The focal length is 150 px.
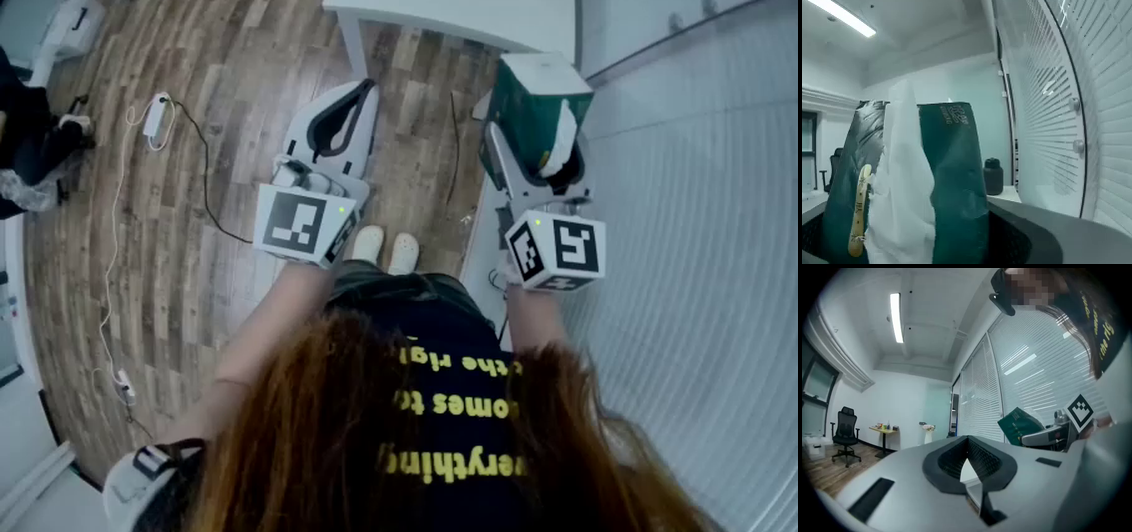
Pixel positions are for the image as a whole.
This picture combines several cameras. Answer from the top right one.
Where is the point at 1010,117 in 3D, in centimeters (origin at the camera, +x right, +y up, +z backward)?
(66.6, 21.8, -239.1)

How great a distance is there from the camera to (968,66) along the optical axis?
8.514ft

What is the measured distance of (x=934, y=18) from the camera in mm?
2627

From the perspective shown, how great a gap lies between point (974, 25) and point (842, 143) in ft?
12.780

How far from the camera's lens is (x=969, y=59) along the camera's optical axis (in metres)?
2.602

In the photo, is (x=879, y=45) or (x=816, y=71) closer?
(x=816, y=71)

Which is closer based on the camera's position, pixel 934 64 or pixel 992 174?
pixel 992 174

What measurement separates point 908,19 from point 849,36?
4.485ft

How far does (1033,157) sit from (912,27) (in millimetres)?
3285

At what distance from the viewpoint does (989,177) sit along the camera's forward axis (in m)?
1.000

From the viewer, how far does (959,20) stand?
277.9 cm

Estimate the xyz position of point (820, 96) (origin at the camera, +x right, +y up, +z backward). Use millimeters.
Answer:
(-2579, 657, -1789)

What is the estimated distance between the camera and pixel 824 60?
6.588 ft

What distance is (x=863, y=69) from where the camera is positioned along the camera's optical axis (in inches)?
123.35

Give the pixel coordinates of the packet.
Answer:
(947,195)

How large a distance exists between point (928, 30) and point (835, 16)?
6.815 feet

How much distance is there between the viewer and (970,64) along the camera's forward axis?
8.479ft

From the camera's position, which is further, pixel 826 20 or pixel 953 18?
pixel 953 18
